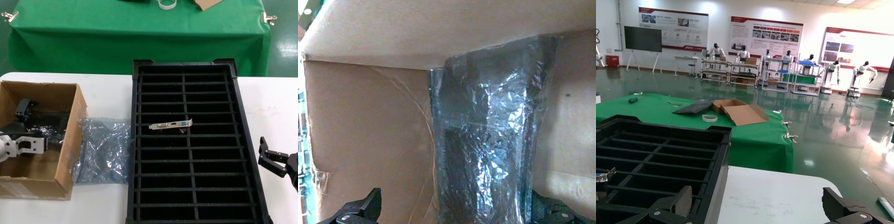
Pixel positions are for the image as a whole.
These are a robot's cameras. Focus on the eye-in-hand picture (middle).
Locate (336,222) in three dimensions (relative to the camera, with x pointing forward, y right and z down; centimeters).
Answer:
(10.8, -6.1, 6.0)

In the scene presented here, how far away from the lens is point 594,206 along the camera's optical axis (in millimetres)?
161

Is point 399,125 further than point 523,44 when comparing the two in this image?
Yes

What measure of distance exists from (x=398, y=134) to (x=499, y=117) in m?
0.118

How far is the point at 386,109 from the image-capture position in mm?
223

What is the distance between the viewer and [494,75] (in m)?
0.187

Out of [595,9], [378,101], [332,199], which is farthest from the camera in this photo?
[378,101]

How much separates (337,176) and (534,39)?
21.1 centimetres

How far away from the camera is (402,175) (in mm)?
239

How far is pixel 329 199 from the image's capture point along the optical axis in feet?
0.598

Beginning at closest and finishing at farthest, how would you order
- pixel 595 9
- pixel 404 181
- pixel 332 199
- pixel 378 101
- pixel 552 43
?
pixel 595 9
pixel 552 43
pixel 332 199
pixel 378 101
pixel 404 181

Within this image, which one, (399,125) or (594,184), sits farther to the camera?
(399,125)

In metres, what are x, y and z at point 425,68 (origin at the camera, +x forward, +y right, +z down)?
(0.246, -0.027, -0.054)

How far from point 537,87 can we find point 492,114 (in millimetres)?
50

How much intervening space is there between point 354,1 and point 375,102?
13.4cm

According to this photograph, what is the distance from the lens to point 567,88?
16.7 cm

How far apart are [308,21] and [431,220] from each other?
3.089 ft

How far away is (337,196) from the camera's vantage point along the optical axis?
0.186 metres

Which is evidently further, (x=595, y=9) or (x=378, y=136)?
(x=378, y=136)

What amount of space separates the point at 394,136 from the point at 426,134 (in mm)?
48

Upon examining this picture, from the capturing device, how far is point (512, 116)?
173 mm

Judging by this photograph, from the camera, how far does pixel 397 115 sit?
23.4cm

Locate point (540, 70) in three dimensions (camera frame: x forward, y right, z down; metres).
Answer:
(0.155, 0.073, -0.033)
